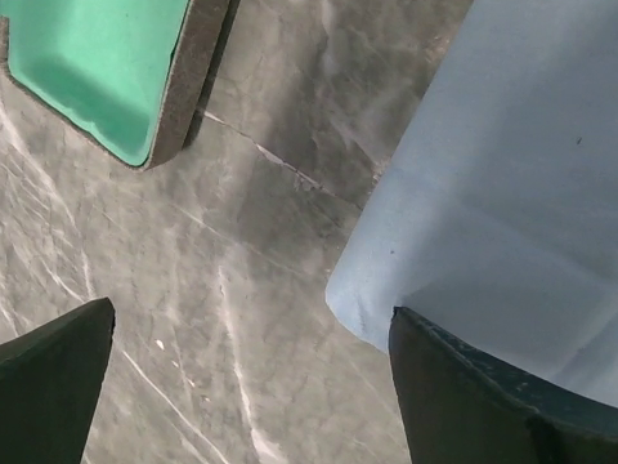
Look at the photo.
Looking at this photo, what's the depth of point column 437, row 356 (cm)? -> Relative to the camera, point column 437, row 356 sits at a depth of 10.7 centimetres.
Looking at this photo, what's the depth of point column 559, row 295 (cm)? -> Relative to the camera, point column 559, row 295 sits at a depth of 13.2 centimetres.
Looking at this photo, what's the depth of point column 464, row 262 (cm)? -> Relative to the camera, point column 464, row 262 sits at a depth of 13.9 centimetres.
